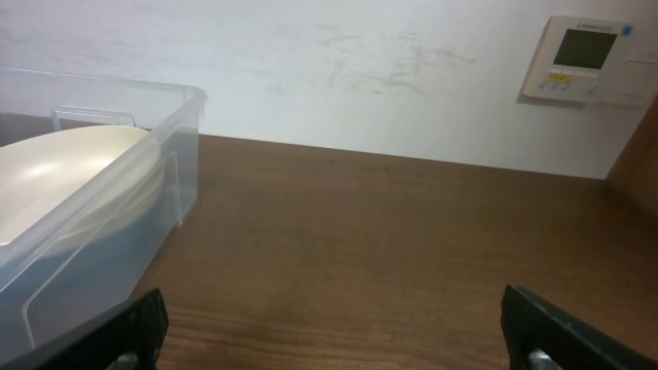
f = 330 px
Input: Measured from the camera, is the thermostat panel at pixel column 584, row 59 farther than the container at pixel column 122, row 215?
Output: Yes
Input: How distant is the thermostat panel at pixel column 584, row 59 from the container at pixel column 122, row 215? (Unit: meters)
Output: 0.674 meters
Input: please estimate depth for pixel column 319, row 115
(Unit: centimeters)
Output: 60.1 centimeters
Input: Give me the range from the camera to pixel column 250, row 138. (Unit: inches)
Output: 24.6 inches
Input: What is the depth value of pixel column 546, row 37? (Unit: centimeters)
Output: 51.8 centimeters
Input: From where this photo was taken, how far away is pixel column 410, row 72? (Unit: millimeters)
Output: 561 millimeters
